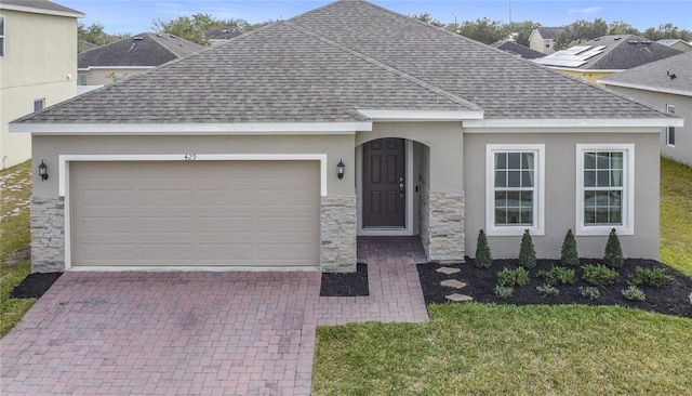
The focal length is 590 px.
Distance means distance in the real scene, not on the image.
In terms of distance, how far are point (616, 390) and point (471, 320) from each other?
231 cm

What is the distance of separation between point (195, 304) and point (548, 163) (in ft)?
23.7

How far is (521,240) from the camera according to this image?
38.7ft

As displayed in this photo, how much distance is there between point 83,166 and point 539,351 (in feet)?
28.1

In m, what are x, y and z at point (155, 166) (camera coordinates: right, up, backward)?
(-3.58, 0.60, -11.15)

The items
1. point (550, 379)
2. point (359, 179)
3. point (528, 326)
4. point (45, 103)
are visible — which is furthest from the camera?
point (45, 103)

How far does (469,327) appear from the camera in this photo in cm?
862

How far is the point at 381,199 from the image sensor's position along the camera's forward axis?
13.7 meters

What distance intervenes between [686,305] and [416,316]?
4.36 metres

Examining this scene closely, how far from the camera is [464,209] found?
11.6 metres

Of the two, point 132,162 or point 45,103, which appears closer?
point 132,162

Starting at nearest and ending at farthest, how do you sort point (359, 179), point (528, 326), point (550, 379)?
point (550, 379) < point (528, 326) < point (359, 179)

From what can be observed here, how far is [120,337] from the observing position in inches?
333

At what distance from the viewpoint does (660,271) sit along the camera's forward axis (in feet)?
34.3

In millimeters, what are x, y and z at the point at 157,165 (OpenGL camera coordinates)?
(-3542, 619, -11141)

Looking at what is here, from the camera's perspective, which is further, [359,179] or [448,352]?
[359,179]

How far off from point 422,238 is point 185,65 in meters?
6.27

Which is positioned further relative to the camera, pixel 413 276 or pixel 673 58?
pixel 673 58

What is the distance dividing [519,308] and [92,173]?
800cm

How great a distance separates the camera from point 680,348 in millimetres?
7949

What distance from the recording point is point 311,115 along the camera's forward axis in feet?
35.4

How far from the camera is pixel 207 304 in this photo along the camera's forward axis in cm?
959

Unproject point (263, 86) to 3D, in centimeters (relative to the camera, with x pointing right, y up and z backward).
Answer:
(-164, 222, -1180)
